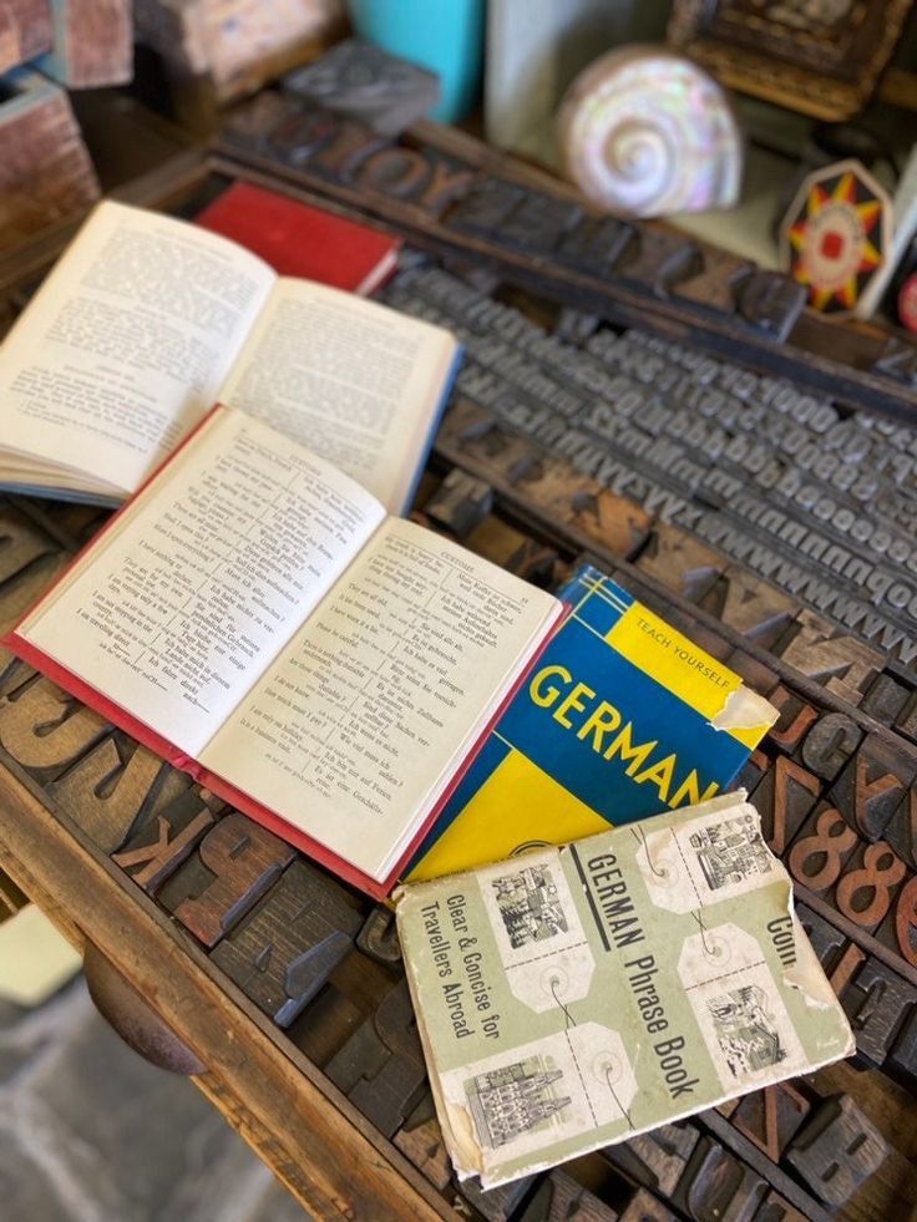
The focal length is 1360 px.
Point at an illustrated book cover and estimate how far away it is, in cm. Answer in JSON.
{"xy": [613, 985], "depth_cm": 56.0}
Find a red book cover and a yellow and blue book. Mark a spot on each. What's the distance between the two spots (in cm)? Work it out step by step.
Red book cover: pixel (302, 239), depth ≈ 78.6 cm
Yellow and blue book: pixel (598, 735), depth ≈ 61.8 cm
Difference in the image plane ≈ 31.2 cm
Depth difference = 78.6 − 61.8 = 16.8 cm
Straight-line distance = √(difference in the image plane² + depth difference²) = √(31.2² + 16.8²) = 35.4 cm
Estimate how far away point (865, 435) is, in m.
0.71
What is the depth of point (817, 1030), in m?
0.55
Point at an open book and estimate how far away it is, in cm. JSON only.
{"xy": [289, 643], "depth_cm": 62.5}
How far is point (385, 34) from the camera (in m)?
0.88
